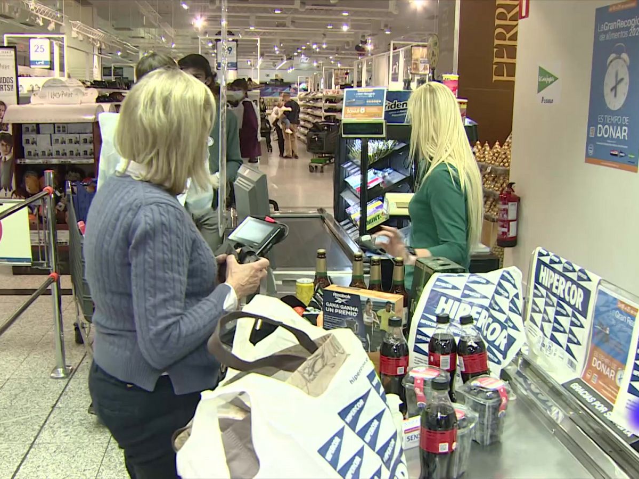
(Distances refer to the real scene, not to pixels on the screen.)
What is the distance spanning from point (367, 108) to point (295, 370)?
3.60 m

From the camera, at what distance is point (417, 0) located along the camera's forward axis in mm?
12109

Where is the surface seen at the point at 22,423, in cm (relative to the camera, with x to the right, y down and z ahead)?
(-159, 98, 350)

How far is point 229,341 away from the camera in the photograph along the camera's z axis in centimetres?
162

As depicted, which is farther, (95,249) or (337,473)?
(95,249)

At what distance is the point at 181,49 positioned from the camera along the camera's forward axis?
3158 cm

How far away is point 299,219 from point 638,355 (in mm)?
3119

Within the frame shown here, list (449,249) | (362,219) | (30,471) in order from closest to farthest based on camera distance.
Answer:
(449,249) < (30,471) < (362,219)

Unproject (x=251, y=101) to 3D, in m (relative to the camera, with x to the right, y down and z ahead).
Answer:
(-1.08, -2.17, 10.35)

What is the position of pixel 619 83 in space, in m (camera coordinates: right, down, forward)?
(1.95, -1.01, 4.30)

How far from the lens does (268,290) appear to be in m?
2.55

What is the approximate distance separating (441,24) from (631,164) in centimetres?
512

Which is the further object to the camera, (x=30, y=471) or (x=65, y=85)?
(x=65, y=85)

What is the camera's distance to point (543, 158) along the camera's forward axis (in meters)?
5.38

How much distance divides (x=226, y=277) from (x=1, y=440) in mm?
2207

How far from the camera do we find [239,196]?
2.69m

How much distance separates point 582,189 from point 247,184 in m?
3.02

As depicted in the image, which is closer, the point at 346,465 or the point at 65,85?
the point at 346,465

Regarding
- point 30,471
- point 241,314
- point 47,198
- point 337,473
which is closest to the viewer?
point 337,473

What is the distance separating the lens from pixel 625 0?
427 centimetres

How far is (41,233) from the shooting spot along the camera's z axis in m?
6.44

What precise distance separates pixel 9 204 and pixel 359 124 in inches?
90.3

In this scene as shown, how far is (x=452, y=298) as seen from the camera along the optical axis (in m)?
1.75
